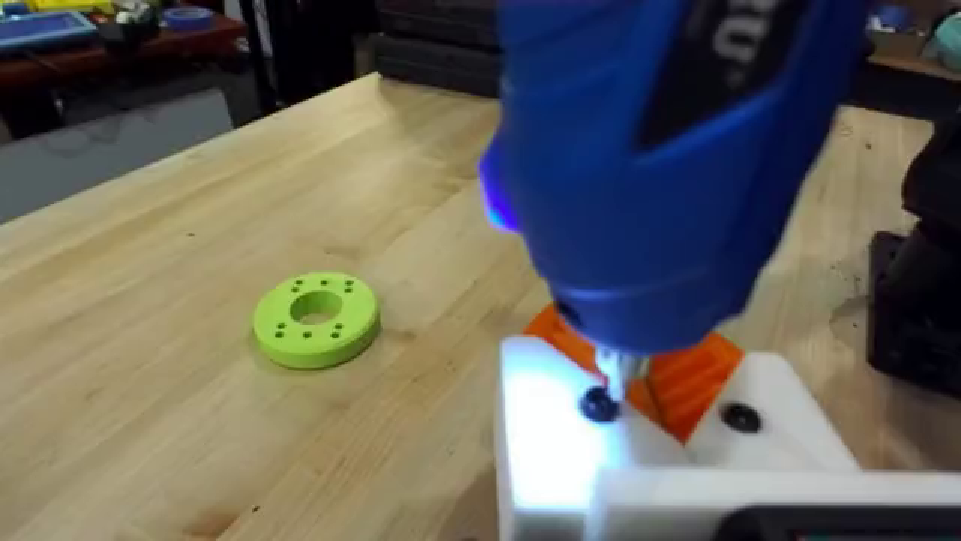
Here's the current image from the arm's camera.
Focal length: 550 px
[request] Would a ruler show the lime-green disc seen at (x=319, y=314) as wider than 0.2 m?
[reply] No
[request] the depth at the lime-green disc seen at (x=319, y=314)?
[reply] 41.6 cm
